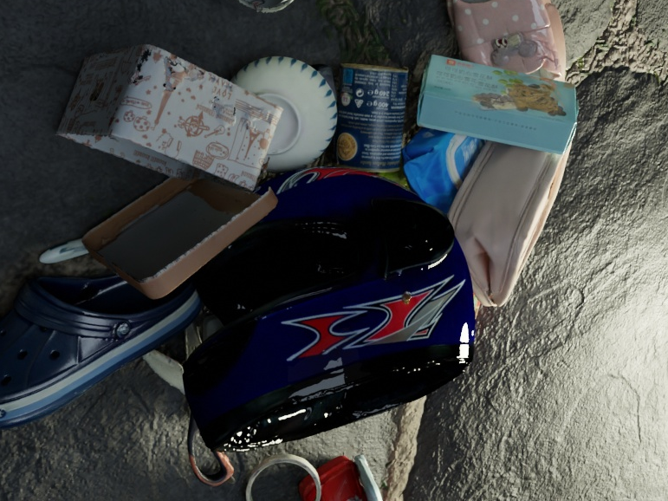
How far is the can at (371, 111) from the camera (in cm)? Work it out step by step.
Edge pixels: (375, 65), (366, 171)
Actual size ≈ 11.4 cm
Size in the image = √((375 − 366)² + (171 − 65)²) = 106 px
Focal length ≈ 800 px
Depth = focal length × actual size ÷ size in the image = 800 × 11.4 ÷ 106 = 86.0 cm
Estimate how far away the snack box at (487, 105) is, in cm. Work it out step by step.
Edge pixels: (420, 89), (576, 121)
Actual size ≈ 17.8 cm
Size in the image = √((576 − 420)² + (121 − 89)²) = 159 px
Depth = focal length × actual size ÷ size in the image = 800 × 17.8 ÷ 159 = 89.6 cm
